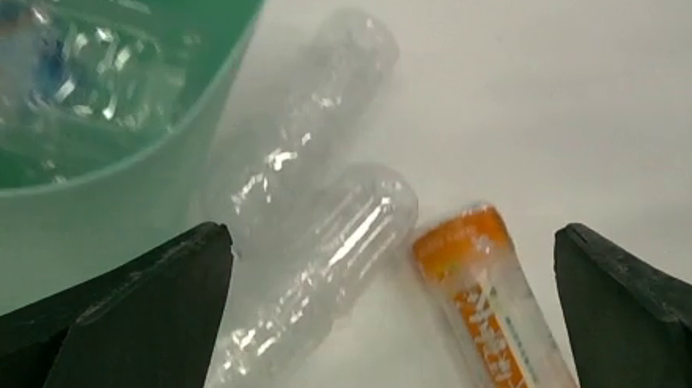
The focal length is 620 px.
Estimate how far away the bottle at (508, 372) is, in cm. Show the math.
True span ≈ 5.4 cm
Opposite edges: (481, 385), (558, 351)
Span in the image = sqrt((558 - 481)^2 + (385 - 351)^2) = 84 px
Distance = focal length * true span / span in the image = 620 * 5.4 / 84 = 39.9 cm
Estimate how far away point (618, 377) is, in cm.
10.4
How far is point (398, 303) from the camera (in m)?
0.42
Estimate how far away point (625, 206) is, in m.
0.54
